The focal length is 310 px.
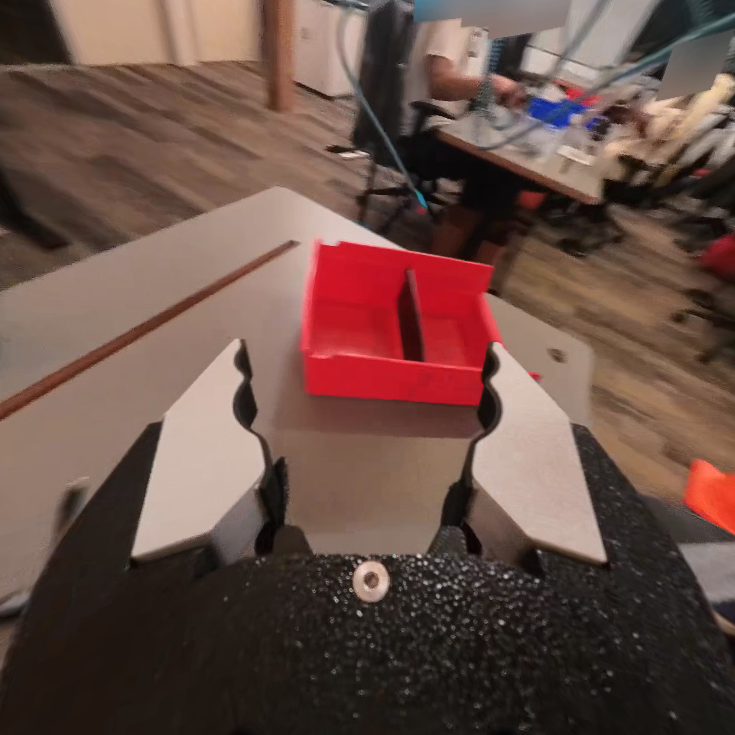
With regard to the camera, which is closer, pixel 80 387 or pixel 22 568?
pixel 22 568

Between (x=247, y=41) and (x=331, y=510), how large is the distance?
5501 millimetres

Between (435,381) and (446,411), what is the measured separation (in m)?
0.079

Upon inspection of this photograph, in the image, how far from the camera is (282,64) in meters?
2.755

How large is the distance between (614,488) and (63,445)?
16.98 inches

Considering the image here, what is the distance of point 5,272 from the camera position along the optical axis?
1258 millimetres

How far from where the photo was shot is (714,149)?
209.5cm

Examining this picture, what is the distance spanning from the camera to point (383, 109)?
1552mm

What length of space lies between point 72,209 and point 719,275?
4.917 meters

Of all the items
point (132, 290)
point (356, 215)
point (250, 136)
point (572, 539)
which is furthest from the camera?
point (250, 136)

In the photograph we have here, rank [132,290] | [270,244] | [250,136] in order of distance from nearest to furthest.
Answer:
[132,290], [270,244], [250,136]

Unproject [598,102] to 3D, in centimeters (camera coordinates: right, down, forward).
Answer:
(162.9, -187.3, 217.8)

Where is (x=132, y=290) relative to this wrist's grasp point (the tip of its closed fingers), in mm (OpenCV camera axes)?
(-336, -95, 288)

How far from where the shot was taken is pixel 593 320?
1966 millimetres

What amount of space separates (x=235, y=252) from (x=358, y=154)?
9.225 ft

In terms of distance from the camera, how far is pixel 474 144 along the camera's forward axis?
1371mm

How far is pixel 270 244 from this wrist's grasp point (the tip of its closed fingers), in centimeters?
50.4

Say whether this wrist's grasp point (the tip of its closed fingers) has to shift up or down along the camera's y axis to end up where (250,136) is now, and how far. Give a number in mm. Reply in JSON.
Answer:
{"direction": "up", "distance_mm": 1883}

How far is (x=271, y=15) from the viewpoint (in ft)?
8.321

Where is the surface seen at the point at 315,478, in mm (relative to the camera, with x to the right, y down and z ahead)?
(-57, 122, 339)

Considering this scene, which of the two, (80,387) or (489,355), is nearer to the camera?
(489,355)

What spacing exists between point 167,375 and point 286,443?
170 mm

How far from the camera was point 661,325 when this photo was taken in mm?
2100

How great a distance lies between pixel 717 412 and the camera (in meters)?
1.685

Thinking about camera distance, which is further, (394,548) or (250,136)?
(250,136)

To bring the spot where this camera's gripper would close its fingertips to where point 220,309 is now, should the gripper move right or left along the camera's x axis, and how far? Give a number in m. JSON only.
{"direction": "left", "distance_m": 0.217}

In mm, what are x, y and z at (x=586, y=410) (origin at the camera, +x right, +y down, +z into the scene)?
(346, 67, 487)
